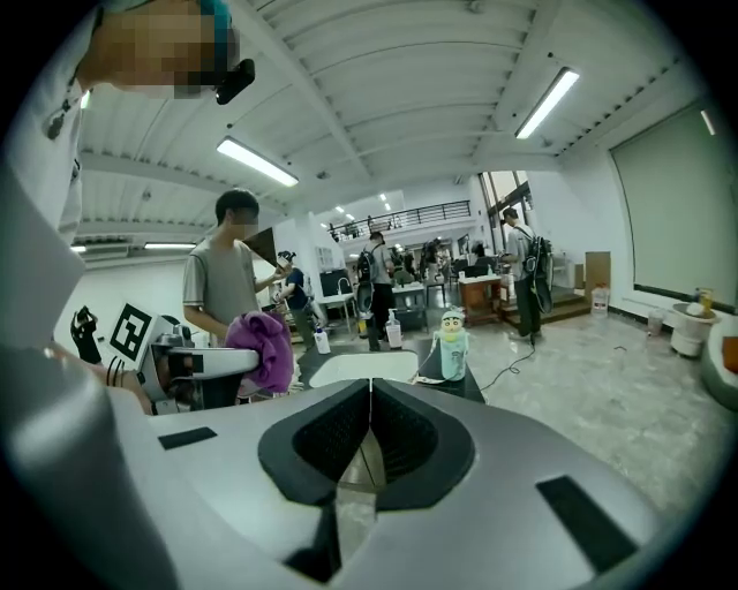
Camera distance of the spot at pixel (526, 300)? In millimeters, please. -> Depth: 1701 mm.
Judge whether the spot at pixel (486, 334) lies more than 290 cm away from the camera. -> No
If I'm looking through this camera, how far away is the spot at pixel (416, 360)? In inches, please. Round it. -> Roughly 28 in.
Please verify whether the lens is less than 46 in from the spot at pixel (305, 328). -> No
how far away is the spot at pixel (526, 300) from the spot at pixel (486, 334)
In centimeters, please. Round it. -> Straight line: 76 cm.
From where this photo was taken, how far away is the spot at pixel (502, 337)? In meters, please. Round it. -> That's 2.04 m.
